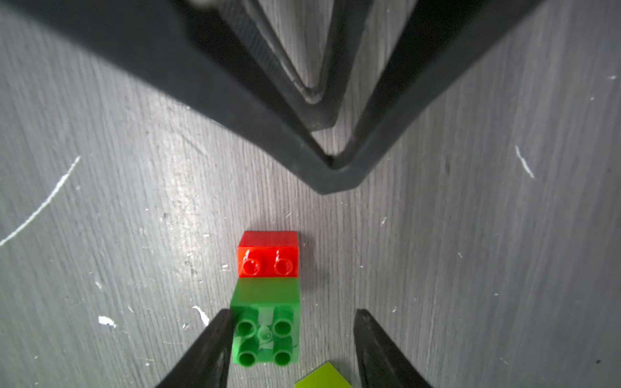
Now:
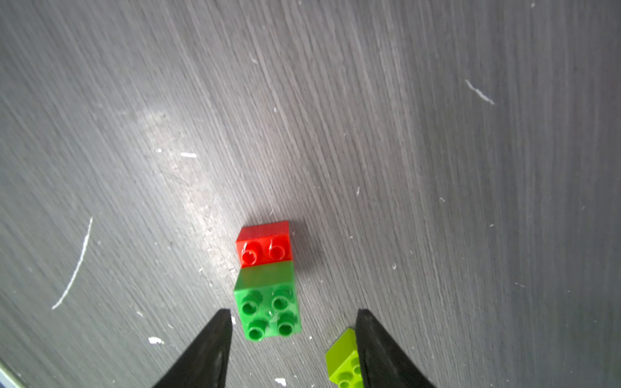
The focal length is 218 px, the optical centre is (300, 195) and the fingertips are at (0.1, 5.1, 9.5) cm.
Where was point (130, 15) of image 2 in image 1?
out of view
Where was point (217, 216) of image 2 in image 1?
[227, 201]
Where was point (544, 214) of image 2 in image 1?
[545, 298]
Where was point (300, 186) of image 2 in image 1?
[327, 198]
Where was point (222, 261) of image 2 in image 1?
[216, 252]
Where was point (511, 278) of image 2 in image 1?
[498, 353]
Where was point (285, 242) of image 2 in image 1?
[294, 256]
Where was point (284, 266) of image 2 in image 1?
[290, 284]
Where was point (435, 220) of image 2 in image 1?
[447, 273]
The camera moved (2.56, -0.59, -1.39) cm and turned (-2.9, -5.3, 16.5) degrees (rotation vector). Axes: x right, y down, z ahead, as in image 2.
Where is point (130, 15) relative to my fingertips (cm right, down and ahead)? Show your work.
Same point in image 1: out of view, so can't triangulate
Depth by eye ≈ 11.0 cm
Right of the camera ≈ -8.6 cm
Down from the camera ≈ -8.5 cm
From the fingertips = (right, down, depth) - fingertips = (-8.6, -8.5, 11.0) - (0.1, 5.1, 9.5) = (-8.7, -13.6, 1.5) cm
Would closing now pinch that exact spot? no
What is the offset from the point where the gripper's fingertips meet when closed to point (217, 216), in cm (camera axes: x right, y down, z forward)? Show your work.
Same point in image 1: (227, 201)
Lens distortion: small
With the camera's turn undone = (227, 201) rotated by (2.9, 5.3, -16.5) degrees = (252, 207)
Disparity in x = 252 - 217 = 35 px
Pixels from centre = 252 - 300 = -48 px
Depth = (focal length * move right - pixels from centre * move ahead) / disparity = (218 * 2.56 - (-48) * (-1.39)) / 35 = (558.08 - 66.72) / 35 = 491.36 / 35 = 14.0 cm
Right of the camera = (x - centre x) * depth / focal length = (217 - 300) * 14.0 / 218 = -5.3 cm
Down from the camera = (y - centre y) * depth / focal length = (216 - 195) * 14.0 / 218 = 1.3 cm
From the fingertips = (right, down, depth) - fingertips = (-5.3, 1.3, 14.0) - (0.1, 5.1, 9.5) = (-5.4, -3.8, 4.5) cm
Would closing now pinch that exact spot? no
